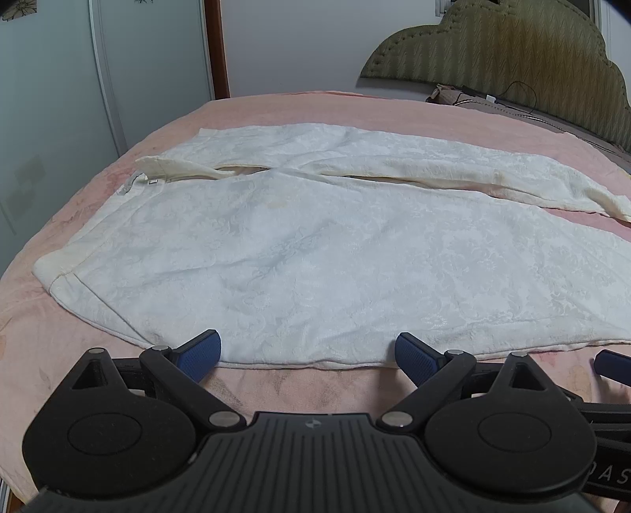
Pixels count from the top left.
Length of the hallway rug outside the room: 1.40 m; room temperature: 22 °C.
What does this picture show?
It shows a white cloth item spread on a pink-covered bed, seen from above a black gripper with blue pads.
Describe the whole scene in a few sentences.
A white patterned cloth item with a zipper lies partly folded on a bed with a pink cover. Behind it is a greenish striped headboard with a curved, studded edge, and pale sliding panels stand to the left. Black gripper parts with blue pads show along the bottom of the view.
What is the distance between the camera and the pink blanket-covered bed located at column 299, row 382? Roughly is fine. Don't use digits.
Fourteen centimetres
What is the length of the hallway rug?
1.40 m
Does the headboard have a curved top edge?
Yes, the headboard's top edge is curved.
